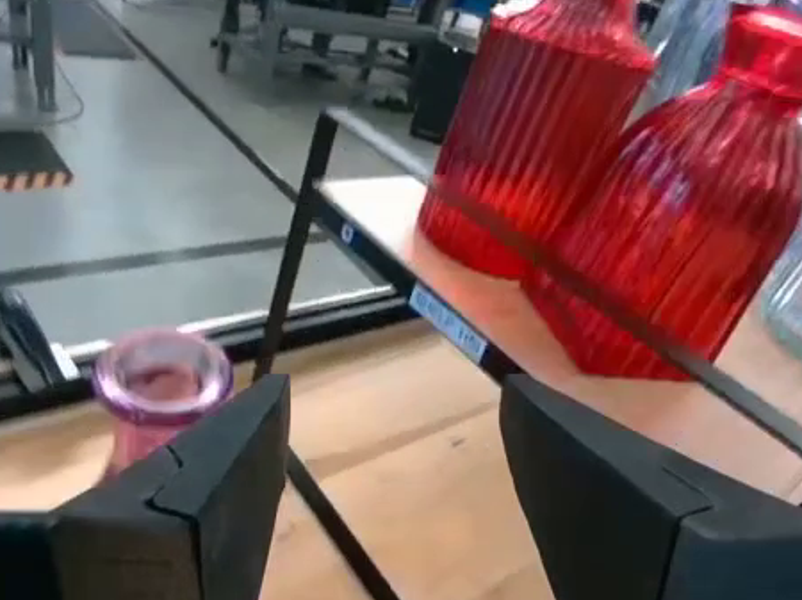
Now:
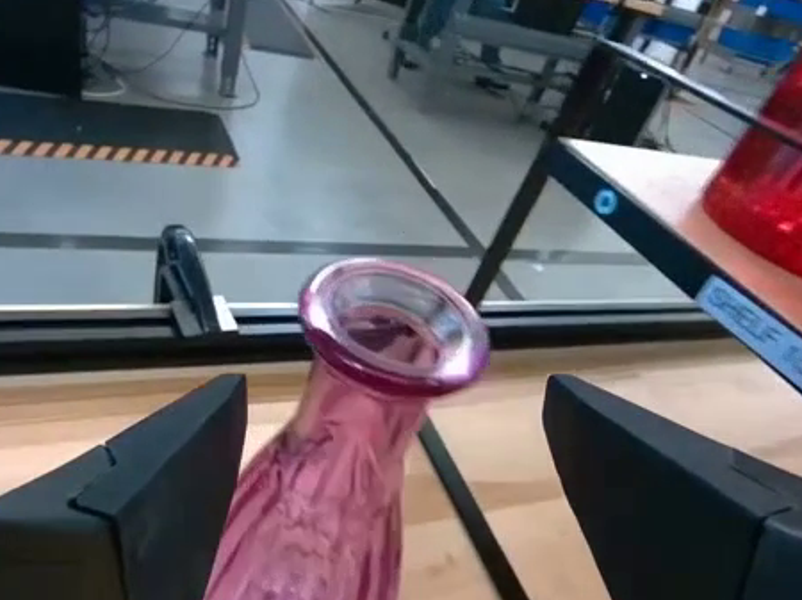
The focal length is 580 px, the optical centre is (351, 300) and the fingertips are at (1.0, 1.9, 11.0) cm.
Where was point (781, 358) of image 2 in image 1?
[457, 337]
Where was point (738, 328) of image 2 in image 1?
[433, 319]
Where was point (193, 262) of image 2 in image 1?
[26, 322]
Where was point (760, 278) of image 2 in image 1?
[447, 279]
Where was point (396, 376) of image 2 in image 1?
[169, 413]
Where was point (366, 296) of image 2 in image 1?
[145, 360]
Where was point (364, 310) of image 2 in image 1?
[145, 370]
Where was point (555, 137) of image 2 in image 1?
[310, 179]
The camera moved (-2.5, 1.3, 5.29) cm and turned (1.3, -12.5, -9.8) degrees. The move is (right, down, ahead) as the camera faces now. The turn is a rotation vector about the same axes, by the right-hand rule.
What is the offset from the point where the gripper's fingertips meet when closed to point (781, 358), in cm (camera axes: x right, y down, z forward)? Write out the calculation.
Same point in image 1: (457, 337)
Lens distortion: small
With the camera's turn undone = (457, 337) rotated by (-1.3, 12.5, 9.8) degrees = (585, 383)
Shift in x = 585 − 781 = -196 px
Pixels from centre = 585 − 351 = 234 px
Depth = (focal length × move right − pixels from centre × move ahead) / shift = (580 × (-2.5) − 234 × 5.29) / (-196) = (-1450 − 1237.86) / (-196) = -2687.86 / (-196) = 13.7 cm
Right of the camera = (x − centre x) × depth / focal length = (781 − 351) × 13.7 / 580 = 10.2 cm
Down from the camera = (y − centre y) × depth / focal length = (358 − 300) × 13.7 / 580 = 1.4 cm
From the fingertips = (right, down, depth) − fingertips = (10.2, 1.4, 13.7) − (1.0, 1.9, 11.0) = (9.2, -0.5, 2.7) cm
Between the fingers? no
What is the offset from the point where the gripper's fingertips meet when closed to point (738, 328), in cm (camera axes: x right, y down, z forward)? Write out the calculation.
Same point in image 1: (433, 319)
Lens distortion: small
With the camera's turn undone = (433, 319) rotated by (-1.3, 12.5, 9.8) degrees = (562, 359)
Shift in x = 562 − 738 = -176 px
Pixels from centre = 562 − 351 = 211 px
Depth = (focal length × move right − pixels from centre × move ahead) / shift = (580 × (-2.5) − 211 × 5.29) / (-176) = (-1450 − 1116.19) / (-176) = -2566.19 / (-176) = 14.6 cm
Right of the camera ≈ 9.9 cm
Down from the camera ≈ 0.7 cm
From the fingertips = (right, down, depth) − fingertips = (9.9, 0.7, 14.6) − (1.0, 1.9, 11.0) = (8.9, -1.2, 3.6) cm
Between the fingers? no
